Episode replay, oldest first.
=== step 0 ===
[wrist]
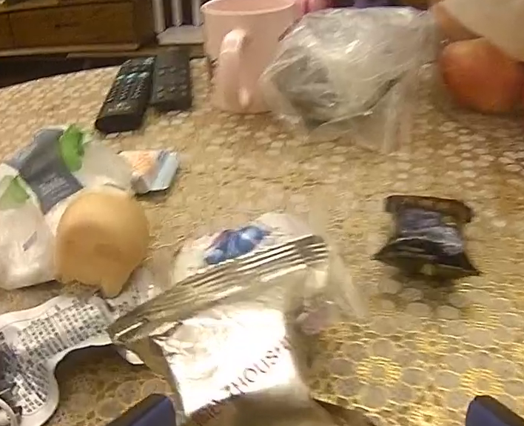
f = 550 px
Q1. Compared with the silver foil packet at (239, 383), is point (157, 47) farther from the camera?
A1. Yep.

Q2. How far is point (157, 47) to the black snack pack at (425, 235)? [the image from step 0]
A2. 169.1 centimeters.

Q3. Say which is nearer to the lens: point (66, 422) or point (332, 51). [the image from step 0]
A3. Point (66, 422).

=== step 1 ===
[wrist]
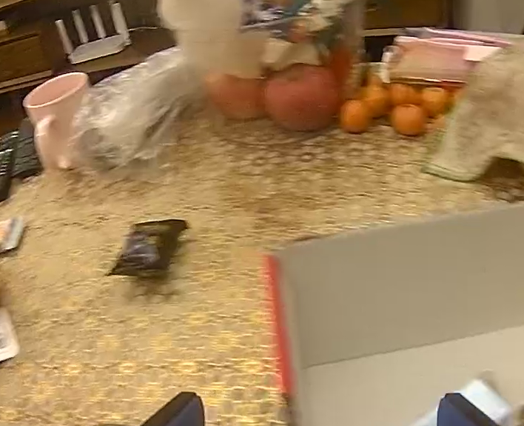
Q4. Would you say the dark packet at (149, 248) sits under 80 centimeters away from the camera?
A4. Yep.

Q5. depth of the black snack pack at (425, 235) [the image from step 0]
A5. 27.9 centimeters.

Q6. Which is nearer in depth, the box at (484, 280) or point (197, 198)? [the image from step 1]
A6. The box at (484, 280).

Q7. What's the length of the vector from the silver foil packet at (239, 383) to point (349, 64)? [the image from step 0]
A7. 28.9 centimeters.

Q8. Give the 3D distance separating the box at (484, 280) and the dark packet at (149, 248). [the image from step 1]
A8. 27.0 centimeters.

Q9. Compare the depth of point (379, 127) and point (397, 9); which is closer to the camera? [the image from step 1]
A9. Point (379, 127).

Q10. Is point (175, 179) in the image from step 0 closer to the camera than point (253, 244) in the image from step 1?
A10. Yep.

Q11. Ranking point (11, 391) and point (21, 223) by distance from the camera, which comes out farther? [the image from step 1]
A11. Point (21, 223).

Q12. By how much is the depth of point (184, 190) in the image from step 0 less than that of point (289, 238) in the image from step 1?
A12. 9.1 centimeters.

